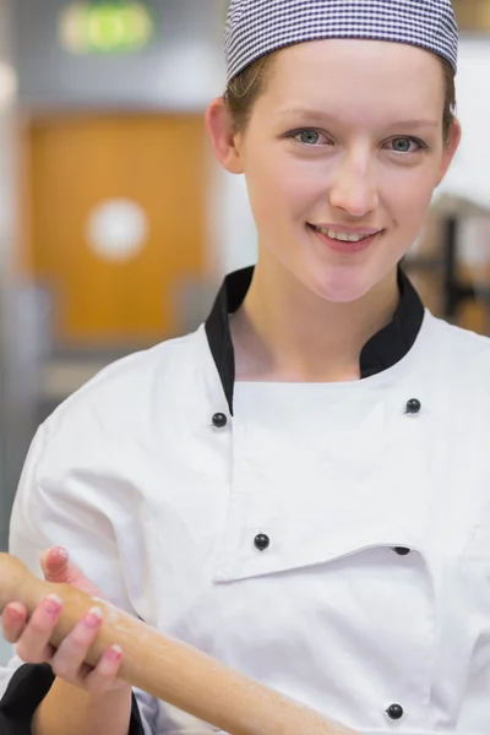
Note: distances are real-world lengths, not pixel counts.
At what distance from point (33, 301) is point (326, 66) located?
4.61 metres

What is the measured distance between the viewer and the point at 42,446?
1.12m

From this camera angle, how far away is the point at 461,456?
1.03m

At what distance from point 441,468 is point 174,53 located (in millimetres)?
4357

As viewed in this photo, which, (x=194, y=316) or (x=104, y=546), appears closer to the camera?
(x=104, y=546)

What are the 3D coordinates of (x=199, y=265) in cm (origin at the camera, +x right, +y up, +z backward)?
(-36, 81, -809)

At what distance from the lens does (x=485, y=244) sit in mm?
2373

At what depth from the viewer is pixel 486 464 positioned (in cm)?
102

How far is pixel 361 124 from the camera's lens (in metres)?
0.92

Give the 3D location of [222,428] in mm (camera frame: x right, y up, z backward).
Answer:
(-24, -63, -1068)

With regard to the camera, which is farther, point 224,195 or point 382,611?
point 224,195

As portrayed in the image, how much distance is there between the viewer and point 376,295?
111 centimetres

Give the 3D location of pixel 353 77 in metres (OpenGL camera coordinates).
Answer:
(0.10, 0.26, -0.91)

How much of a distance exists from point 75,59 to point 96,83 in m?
0.15

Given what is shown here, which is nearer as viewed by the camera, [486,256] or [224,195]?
[486,256]

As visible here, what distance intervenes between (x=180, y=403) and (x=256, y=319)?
0.47 feet

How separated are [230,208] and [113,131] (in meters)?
3.08

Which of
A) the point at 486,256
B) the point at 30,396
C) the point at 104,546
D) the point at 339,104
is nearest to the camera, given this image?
the point at 339,104

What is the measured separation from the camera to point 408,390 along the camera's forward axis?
107cm

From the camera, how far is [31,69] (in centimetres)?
500

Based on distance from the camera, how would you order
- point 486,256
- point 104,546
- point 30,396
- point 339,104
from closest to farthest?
point 339,104 → point 104,546 → point 486,256 → point 30,396

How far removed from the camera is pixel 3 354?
4938mm

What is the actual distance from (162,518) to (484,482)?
32 centimetres
